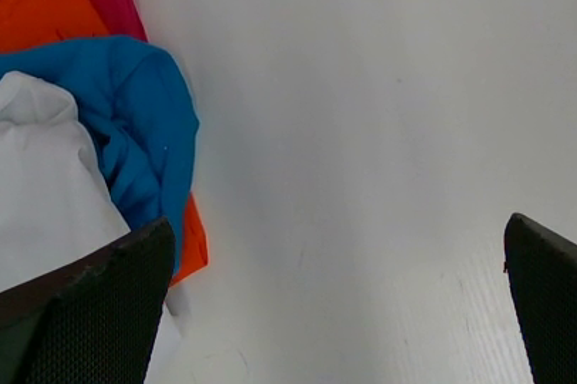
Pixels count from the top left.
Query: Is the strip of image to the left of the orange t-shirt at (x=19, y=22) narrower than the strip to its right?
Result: yes
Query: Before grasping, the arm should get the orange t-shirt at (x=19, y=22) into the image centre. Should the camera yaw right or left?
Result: left
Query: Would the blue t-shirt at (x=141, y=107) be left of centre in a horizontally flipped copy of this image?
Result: no
